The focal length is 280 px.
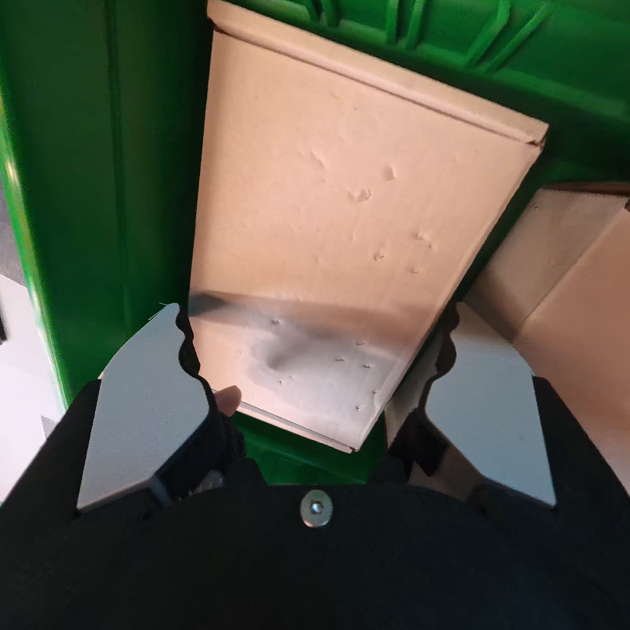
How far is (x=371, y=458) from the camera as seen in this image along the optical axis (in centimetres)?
18.6

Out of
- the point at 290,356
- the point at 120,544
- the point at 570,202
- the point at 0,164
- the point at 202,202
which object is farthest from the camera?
the point at 290,356

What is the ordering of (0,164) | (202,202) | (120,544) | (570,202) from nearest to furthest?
(120,544)
(0,164)
(570,202)
(202,202)

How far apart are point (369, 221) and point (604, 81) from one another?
66 millimetres

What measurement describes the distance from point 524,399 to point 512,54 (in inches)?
3.35

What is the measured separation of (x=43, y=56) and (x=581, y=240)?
0.142m

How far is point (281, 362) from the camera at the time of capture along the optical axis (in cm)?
14.2

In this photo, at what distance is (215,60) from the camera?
9.0 cm

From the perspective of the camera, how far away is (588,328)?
9.0 cm

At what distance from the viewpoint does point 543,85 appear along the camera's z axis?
0.074 m

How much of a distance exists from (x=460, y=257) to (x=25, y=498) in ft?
0.430

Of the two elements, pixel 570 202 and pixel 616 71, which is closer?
pixel 616 71

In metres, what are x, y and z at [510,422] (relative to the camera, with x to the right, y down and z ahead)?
(0.048, 0.026, 0.067)

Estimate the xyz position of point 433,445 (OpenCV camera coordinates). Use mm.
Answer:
(29, 32, 66)

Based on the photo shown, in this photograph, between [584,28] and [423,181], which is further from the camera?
[423,181]

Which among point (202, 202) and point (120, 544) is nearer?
point (120, 544)

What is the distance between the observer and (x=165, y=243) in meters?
0.107

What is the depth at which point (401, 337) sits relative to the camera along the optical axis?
12.1 centimetres

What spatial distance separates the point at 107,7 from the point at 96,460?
0.331 ft

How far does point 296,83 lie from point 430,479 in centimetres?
12.2

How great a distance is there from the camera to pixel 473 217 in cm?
9.4

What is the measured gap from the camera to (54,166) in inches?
2.73

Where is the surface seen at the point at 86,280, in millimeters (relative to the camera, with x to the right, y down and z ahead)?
(-72, -11, 89)
